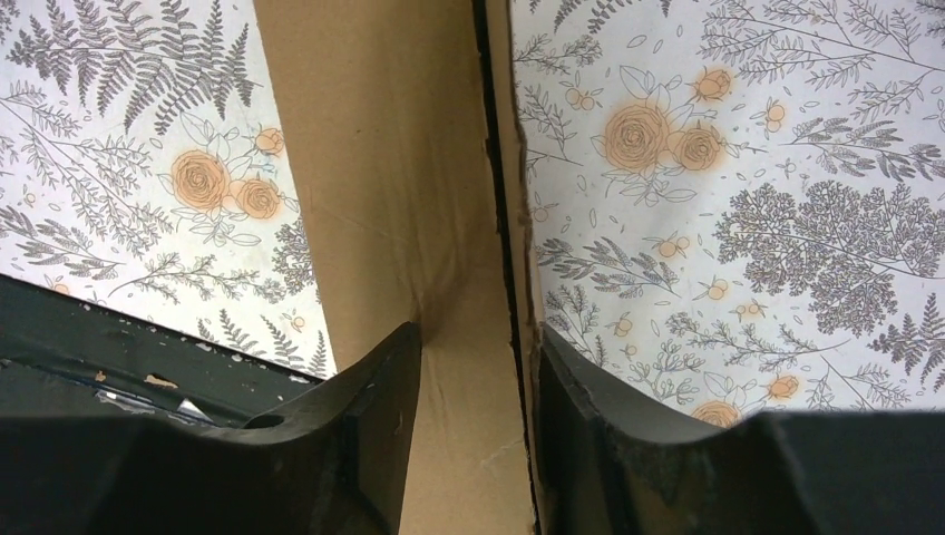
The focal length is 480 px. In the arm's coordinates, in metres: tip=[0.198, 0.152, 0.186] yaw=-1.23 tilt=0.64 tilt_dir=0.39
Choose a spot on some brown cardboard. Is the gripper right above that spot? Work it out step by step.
Brown cardboard: at (372, 60)
Spot straight below the gripper: (474, 332)
Error right in the image ≈ -0.027 m
Error up in the image ≈ 0.077 m
Image right, in the arm's axes = (cos(yaw), sin(yaw)) = (cos(-1.23), sin(-1.23)) = (0.334, -0.942)
Image up, in the arm's axes = (-sin(yaw), cos(yaw)) = (0.942, 0.334)
Move = error right × image right + error up × image up = -0.027 × (0.334, -0.942) + 0.077 × (0.942, 0.334) = (0.064, 0.051) m
Target = tip + move = (0.198, 0.152) + (0.064, 0.051) = (0.262, 0.203) m
Length of the move = √(0.064² + 0.051²) = 0.082 m
Lined up (within 0.02 m)? 0.082 ≥ 0.02, so no
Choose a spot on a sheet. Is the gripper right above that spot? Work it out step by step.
Sheet: at (152, 227)
Spot straight below the gripper: (474, 332)
Error right in the image ≈ -0.232 m
Error up in the image ≈ 0.006 m
Image right, in the arm's axes = (cos(yaw), sin(yaw)) = (cos(-1.23), sin(-1.23)) = (0.334, -0.942)
Image up, in the arm's axes = (-sin(yaw), cos(yaw)) = (0.942, 0.334)
Move = error right × image right + error up × image up = -0.232 × (0.334, -0.942) + 0.006 × (0.942, 0.334) = (-0.072, 0.221) m
Target = tip + move = (0.198, 0.152) + (-0.072, 0.221) = (0.126, 0.373) m
Length of the move = √((-0.072)² + 0.221²) = 0.232 m
Lined up (within 0.02 m)? 0.232 ≥ 0.02, so no
